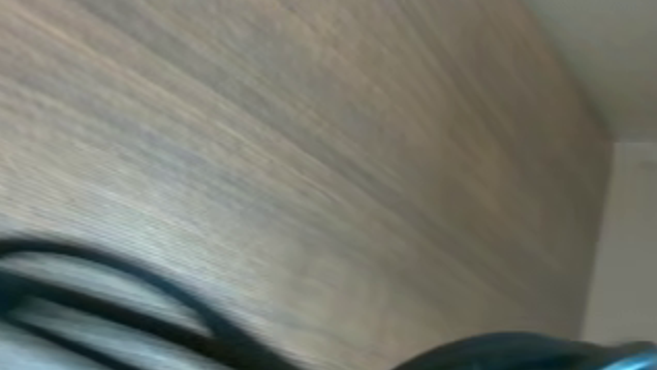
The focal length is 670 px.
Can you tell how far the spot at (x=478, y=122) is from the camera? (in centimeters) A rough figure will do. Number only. 58
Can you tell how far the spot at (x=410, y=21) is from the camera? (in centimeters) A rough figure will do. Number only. 48
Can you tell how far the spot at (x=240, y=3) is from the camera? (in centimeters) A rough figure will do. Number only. 35
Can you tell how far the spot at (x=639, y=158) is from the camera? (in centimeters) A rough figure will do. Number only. 89
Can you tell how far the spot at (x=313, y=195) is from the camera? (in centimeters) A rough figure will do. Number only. 41
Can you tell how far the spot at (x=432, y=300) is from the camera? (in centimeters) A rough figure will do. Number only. 54
